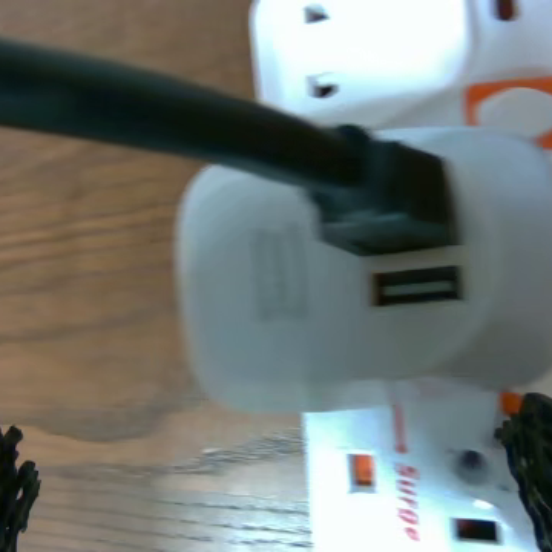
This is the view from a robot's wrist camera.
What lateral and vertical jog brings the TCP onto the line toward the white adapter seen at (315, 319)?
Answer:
0.012 m right, 0.030 m up.
